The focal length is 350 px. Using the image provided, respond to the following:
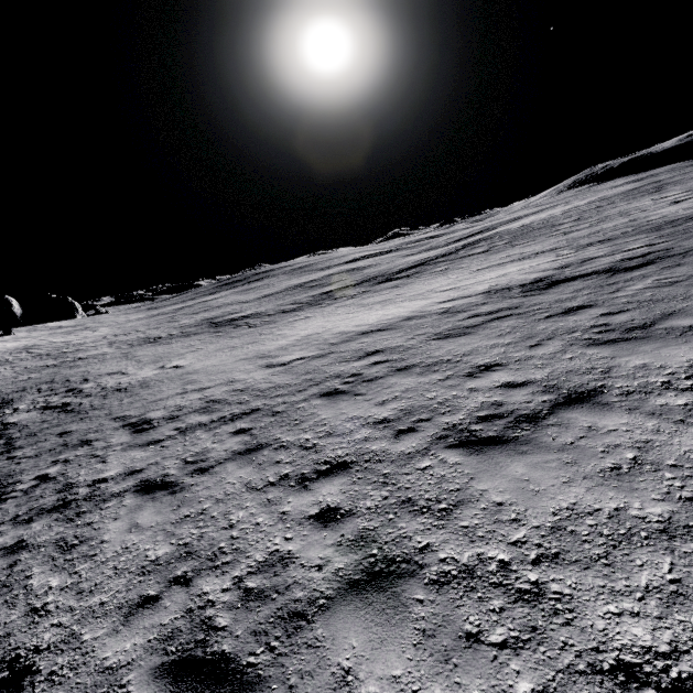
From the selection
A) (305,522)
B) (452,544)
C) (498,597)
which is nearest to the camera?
(498,597)

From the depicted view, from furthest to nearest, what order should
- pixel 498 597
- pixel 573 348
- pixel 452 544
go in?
pixel 573 348
pixel 452 544
pixel 498 597

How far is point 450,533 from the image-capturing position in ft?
12.4

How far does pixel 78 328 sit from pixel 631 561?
75.5 meters

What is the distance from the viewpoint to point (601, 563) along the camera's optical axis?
303 centimetres

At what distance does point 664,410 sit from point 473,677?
4210 mm

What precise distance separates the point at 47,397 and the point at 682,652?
23.5 m

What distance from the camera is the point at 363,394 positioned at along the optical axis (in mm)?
8073

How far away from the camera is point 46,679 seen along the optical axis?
137 inches

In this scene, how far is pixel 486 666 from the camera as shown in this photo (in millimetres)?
2572

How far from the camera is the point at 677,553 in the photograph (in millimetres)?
2932

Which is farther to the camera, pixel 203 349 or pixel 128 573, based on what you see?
pixel 203 349

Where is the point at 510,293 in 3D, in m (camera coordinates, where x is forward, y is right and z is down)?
(13.67, 6.35, -2.04)

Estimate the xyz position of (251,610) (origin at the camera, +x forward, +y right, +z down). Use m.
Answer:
(3.56, -0.96, 2.68)

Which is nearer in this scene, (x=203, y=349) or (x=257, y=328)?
(x=203, y=349)

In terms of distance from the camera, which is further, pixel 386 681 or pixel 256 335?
pixel 256 335

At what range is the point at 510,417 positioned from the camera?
555cm

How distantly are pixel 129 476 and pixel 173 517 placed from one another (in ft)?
8.57

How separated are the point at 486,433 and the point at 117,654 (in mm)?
5076

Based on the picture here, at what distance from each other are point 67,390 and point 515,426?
70.8 feet

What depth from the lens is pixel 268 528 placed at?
4662 millimetres

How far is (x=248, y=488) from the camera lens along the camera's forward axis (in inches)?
224

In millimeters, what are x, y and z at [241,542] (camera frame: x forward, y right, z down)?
(4543, -1354, 2537)
